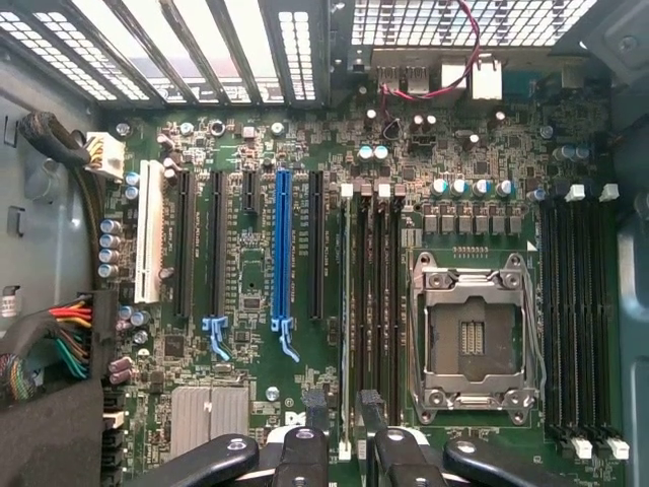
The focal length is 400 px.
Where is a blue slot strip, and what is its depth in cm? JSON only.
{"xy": [280, 320], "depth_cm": 23.8}
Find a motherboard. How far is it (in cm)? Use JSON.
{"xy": [413, 253], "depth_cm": 25.0}
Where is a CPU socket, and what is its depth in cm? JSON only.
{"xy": [474, 350], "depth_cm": 24.3}
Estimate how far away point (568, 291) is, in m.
0.245
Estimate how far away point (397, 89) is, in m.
0.243
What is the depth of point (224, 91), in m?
0.239
